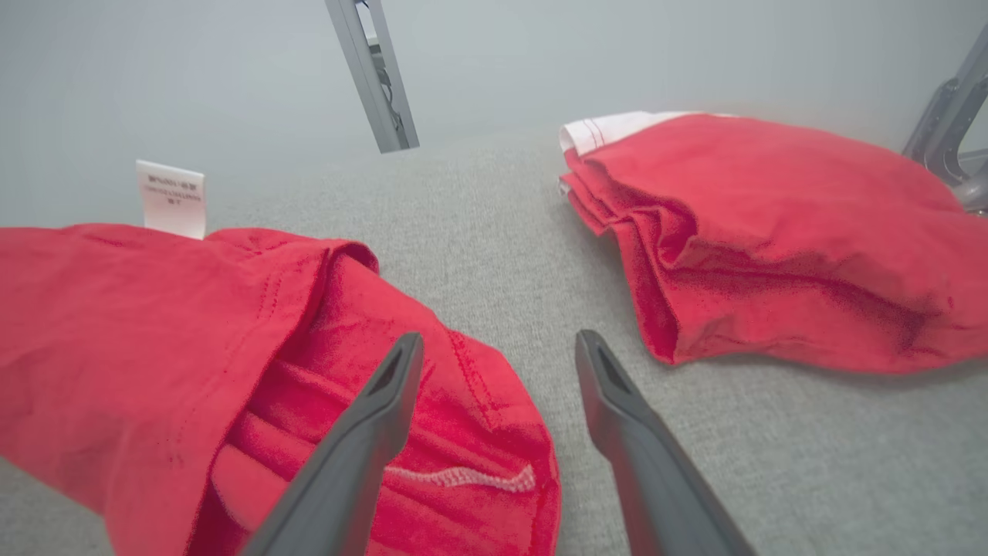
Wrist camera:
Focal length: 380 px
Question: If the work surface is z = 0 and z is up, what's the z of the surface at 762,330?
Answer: 2.1 centimeters

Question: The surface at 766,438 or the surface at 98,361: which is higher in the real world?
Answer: the surface at 98,361

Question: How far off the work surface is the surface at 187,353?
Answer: 3.7 centimeters

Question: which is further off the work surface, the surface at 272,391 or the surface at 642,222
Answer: the surface at 642,222

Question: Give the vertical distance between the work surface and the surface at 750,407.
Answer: 0.0 centimeters

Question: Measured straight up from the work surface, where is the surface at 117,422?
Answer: 3.8 centimeters

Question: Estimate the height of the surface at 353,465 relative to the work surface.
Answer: 6.7 centimeters

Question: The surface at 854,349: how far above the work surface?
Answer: 1.6 centimeters

